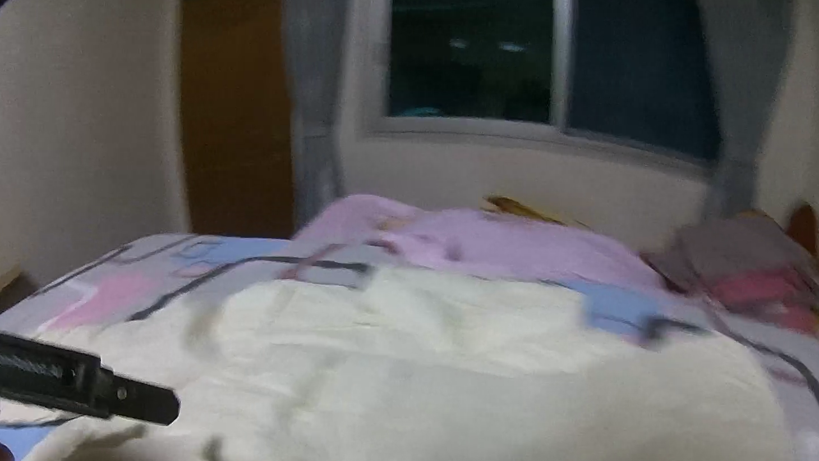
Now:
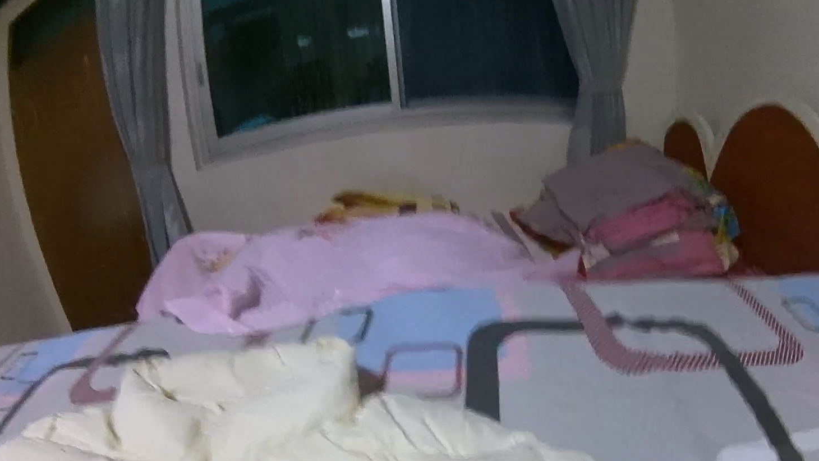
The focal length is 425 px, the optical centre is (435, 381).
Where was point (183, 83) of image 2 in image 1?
[359, 57]
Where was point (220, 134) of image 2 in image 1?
[389, 113]
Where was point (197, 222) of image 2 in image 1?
[352, 187]
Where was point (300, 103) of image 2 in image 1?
[468, 104]
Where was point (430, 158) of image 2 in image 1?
[578, 186]
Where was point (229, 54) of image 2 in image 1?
[408, 41]
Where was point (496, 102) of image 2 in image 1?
[646, 149]
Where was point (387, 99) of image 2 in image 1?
[545, 121]
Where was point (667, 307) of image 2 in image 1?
[777, 342]
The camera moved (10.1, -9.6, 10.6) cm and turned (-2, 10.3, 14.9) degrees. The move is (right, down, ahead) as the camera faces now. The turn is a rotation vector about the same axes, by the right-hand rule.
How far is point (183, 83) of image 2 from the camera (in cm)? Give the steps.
Match in image 1: (359, 57)
Lens distortion: too large to triangulate
Depth by eye: about 124.7 cm
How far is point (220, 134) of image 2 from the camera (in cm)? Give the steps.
Match in image 1: (389, 113)
Lens distortion: too large to triangulate
Depth by eye: about 146.3 cm
